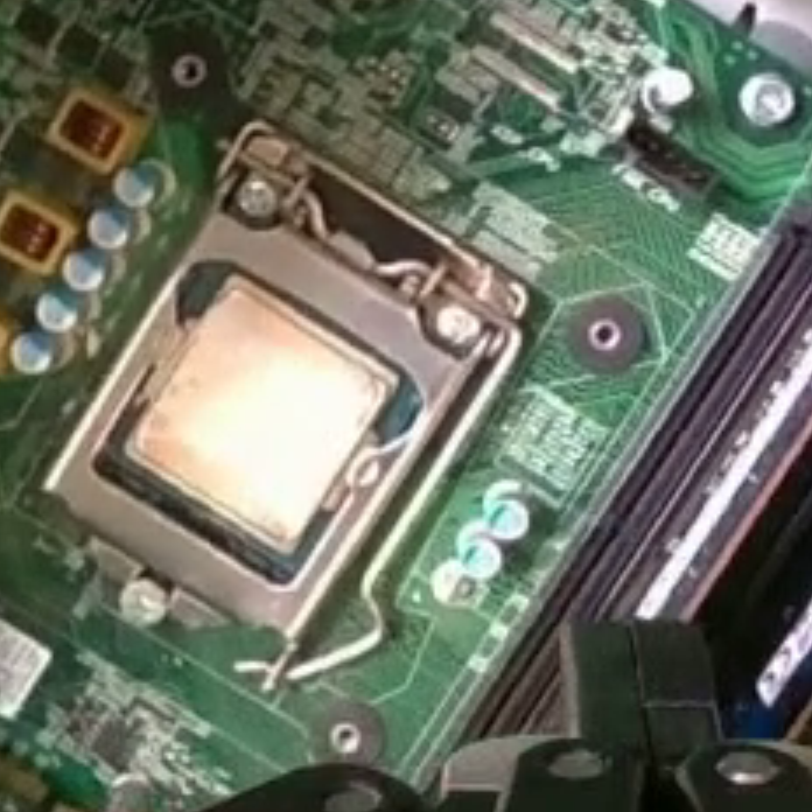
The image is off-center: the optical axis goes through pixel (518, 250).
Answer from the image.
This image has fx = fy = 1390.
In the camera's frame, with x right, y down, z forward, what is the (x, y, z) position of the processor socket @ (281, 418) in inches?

(-1.4, 1.0, 8.2)

